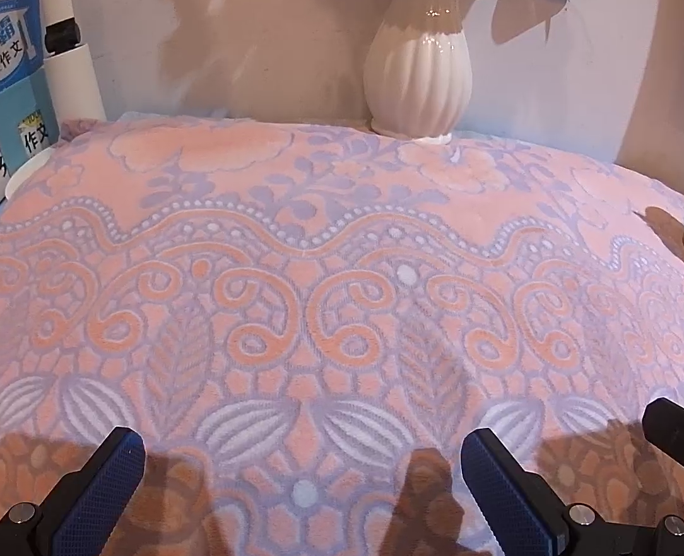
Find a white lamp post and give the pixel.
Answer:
(67, 31)

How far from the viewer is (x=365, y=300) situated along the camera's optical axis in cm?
17.3

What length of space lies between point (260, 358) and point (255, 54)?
31.1 cm

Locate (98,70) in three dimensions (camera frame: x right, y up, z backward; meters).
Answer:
(-0.245, 0.229, -0.308)

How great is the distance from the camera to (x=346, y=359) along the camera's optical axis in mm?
148

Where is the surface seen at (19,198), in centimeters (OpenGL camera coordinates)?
(-22.3, 6.4, -20.0)

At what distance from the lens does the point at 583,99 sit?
13.68 inches

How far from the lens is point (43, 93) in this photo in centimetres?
28.7

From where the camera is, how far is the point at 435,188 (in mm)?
252

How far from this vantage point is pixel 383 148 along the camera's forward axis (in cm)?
29.0

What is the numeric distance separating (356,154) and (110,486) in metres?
0.258

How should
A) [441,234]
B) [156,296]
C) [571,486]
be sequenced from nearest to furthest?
[571,486], [156,296], [441,234]

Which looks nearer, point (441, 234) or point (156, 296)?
point (156, 296)

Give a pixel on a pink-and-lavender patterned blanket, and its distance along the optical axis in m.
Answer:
(304, 290), 0.174 m

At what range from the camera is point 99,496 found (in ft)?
0.223

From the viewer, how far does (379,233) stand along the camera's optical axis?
210mm

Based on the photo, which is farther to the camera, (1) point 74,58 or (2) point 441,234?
(1) point 74,58

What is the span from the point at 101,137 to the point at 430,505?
0.336 metres

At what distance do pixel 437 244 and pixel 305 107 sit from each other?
23.6 centimetres
